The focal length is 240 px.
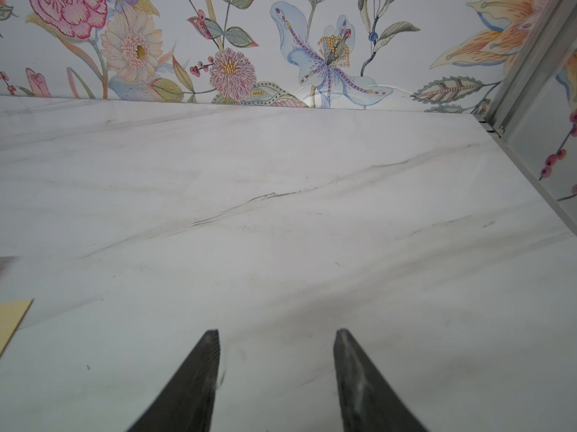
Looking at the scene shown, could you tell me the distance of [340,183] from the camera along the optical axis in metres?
0.290

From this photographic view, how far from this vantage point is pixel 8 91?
51.3cm

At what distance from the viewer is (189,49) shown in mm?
425

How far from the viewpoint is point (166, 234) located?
0.237 metres

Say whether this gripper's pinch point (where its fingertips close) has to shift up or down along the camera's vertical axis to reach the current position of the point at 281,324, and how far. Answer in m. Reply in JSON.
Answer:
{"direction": "down", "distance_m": 0.028}

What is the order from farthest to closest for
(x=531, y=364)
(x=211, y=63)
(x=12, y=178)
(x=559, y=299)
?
(x=211, y=63) > (x=12, y=178) > (x=559, y=299) > (x=531, y=364)

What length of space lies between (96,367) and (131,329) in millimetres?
27

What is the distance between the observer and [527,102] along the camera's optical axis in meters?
0.396

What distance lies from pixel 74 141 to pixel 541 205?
60.9 cm

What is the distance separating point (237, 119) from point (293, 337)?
33.1 centimetres

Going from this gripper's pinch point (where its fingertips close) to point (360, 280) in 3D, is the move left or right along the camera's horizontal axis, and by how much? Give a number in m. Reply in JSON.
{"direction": "right", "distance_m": 0.065}

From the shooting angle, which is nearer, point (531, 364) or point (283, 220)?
point (531, 364)

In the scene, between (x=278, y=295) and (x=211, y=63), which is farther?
(x=211, y=63)

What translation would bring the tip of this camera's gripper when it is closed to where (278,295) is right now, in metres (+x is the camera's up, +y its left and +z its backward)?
(-0.012, 0.004, -0.102)

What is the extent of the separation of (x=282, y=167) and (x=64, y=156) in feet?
1.035

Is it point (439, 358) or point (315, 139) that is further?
point (315, 139)

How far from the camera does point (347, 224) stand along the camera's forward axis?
24.9 cm

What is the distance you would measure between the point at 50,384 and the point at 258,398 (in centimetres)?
13.8

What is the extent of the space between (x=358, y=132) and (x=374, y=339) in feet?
0.913

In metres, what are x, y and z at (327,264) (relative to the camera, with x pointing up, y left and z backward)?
(-0.039, -0.034, -0.218)

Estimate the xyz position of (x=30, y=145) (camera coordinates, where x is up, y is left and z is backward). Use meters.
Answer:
(0.101, 0.397, -0.346)

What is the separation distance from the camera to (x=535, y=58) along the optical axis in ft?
1.222

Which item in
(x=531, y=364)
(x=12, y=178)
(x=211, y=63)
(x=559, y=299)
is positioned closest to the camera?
(x=531, y=364)

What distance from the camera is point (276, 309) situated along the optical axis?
191 mm

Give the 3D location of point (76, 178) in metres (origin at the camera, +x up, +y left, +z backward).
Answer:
(0.045, 0.271, -0.293)

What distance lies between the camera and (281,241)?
234mm

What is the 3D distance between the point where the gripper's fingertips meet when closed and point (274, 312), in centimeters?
9.6
